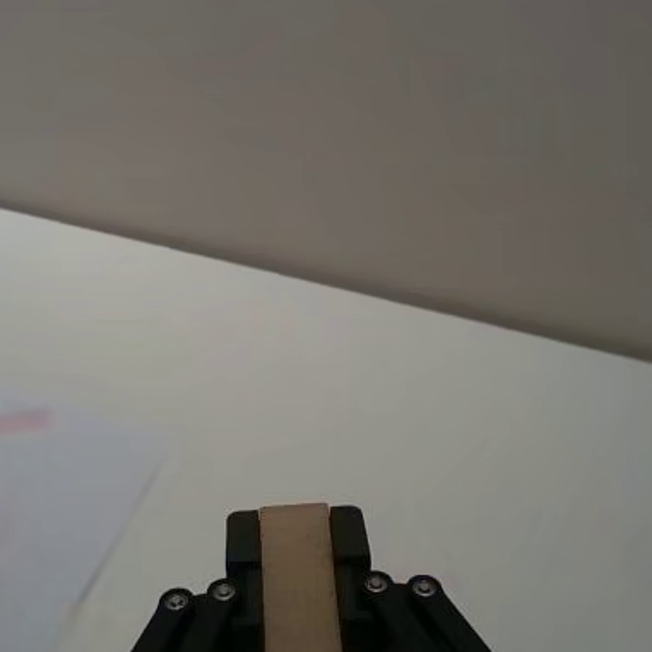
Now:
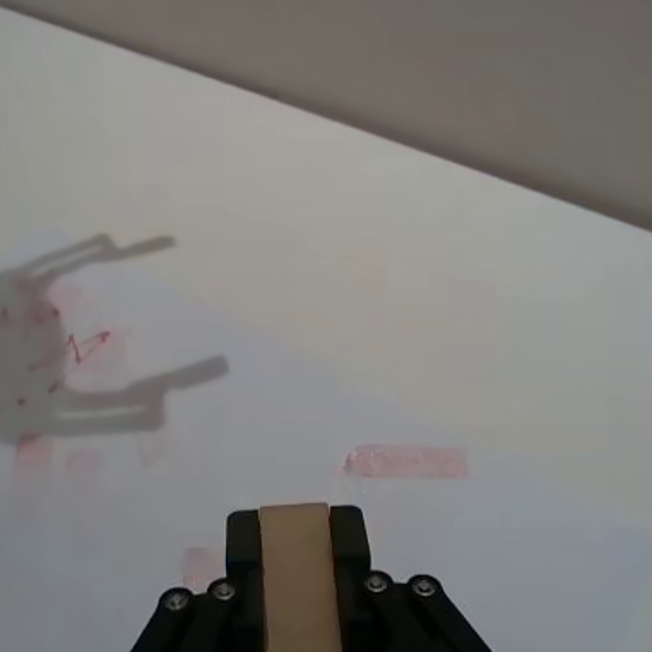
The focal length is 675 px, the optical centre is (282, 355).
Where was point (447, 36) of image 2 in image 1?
[19, 109]
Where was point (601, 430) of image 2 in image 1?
[145, 357]
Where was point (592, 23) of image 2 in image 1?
[107, 95]
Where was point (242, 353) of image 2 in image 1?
out of view
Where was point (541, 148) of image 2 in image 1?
[107, 182]
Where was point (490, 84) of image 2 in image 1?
[59, 141]
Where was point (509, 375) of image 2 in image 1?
[84, 336]
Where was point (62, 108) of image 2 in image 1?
out of view
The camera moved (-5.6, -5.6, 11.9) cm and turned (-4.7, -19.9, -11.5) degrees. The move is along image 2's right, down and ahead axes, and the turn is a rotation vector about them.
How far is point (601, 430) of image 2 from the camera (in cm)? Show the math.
Match in image 1: (145, 357)
Lens distortion: small
With the camera's turn undone = (145, 357) rotated by (4.7, 19.9, 11.5) degrees = (388, 298)
Disparity in x = 388 - 601 = -213 px
Pixels from centre = 388 - 282 = 106 px
Depth = (focal length * move right - pixels from centre * move ahead) / disparity = (675 * (-5.6) - 106 * 11.9) / (-213) = (-3780 - 1261.4) / (-213) = -5041.4 / (-213) = 23.7 cm
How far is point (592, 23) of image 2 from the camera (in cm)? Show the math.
Match in image 1: (107, 95)
Lens distortion: small
With the camera's turn undone = (107, 95) rotated by (4.7, 19.9, 11.5) degrees = (404, 27)
Disparity in x = 404 - 592 = -188 px
Pixels from centre = 404 - 282 = 122 px
Depth = (focal length * move right - pixels from centre * move ahead) / disparity = (675 * (-5.6) - 122 * 11.9) / (-188) = (-3780 - 1451.8) / (-188) = -5231.8 / (-188) = 27.8 cm
